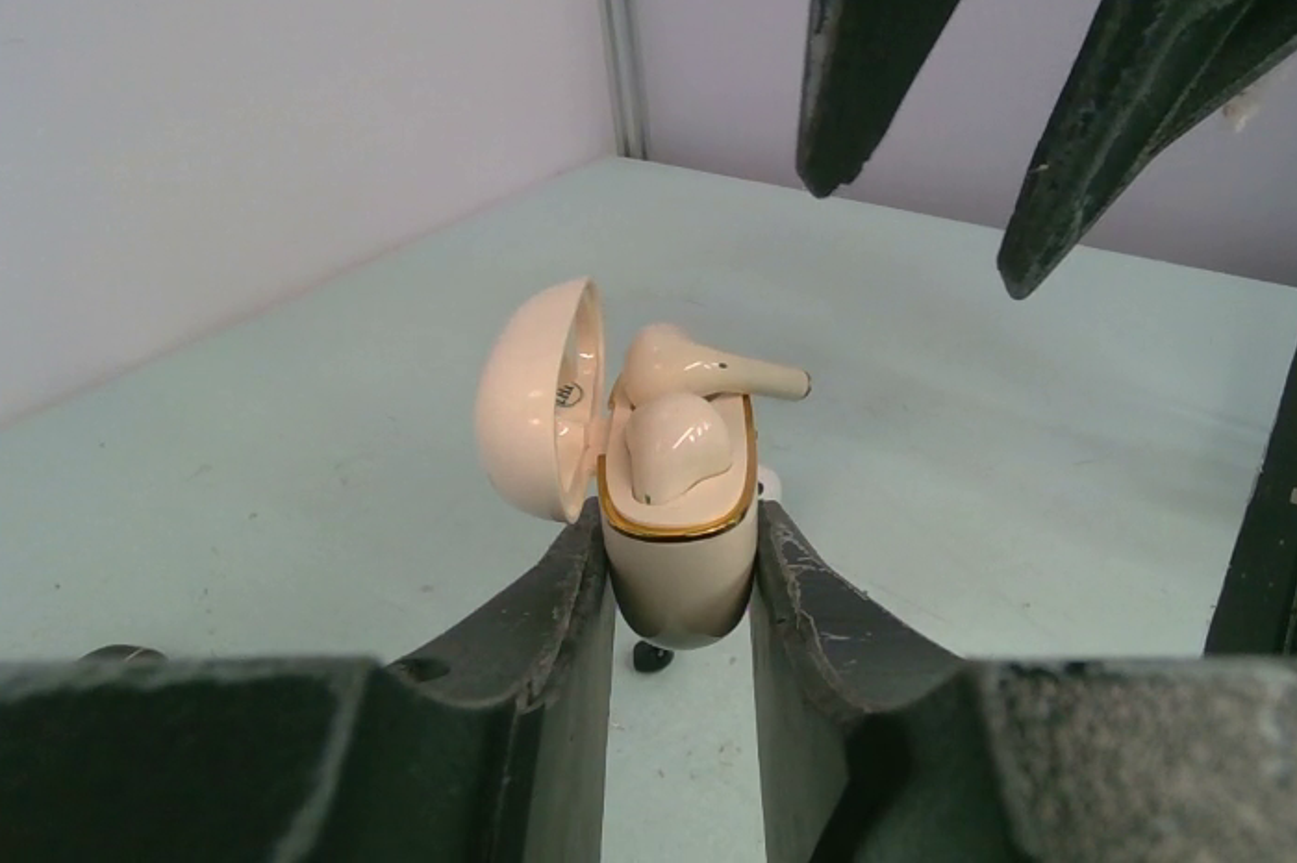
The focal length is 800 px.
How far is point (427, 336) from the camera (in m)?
0.614
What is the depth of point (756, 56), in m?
0.804
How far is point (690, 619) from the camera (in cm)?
11.1
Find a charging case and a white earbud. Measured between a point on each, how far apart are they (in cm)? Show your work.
Charging case: at (549, 413), depth ≈ 10.1 cm
White earbud: at (679, 437), depth ≈ 10.9 cm
Offset in the image plane ≈ 1.6 cm
Depth offset = 10.9 − 10.1 = 0.8 cm
Distance = √(offset in the image plane² + depth offset²) = √(1.6² + 0.8²) = 1.8 cm
